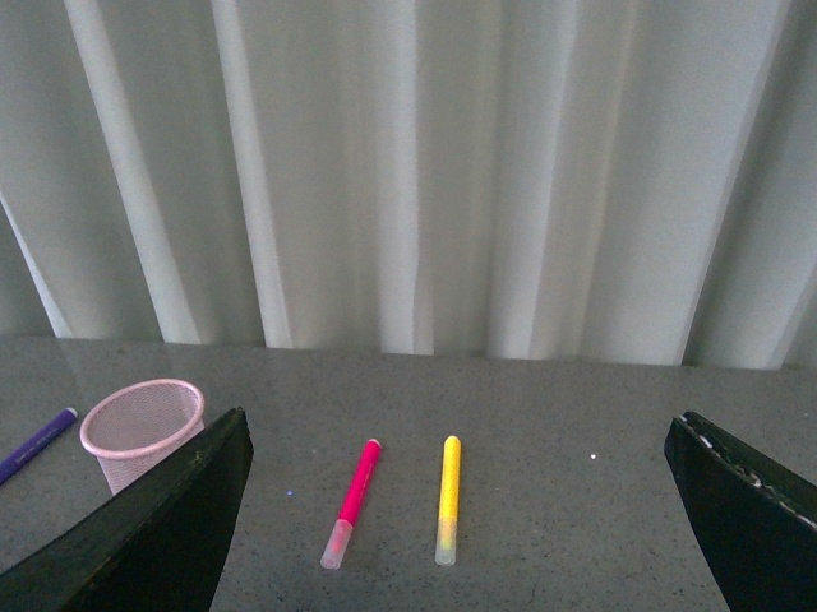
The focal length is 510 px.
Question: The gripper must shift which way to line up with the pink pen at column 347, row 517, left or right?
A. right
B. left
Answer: B. left

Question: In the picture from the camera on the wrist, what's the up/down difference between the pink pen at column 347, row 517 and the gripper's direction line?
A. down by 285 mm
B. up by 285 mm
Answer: A. down by 285 mm

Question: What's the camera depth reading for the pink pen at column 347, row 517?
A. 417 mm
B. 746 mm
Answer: A. 417 mm

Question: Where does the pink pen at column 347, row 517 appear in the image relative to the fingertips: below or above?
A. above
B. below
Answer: B. below

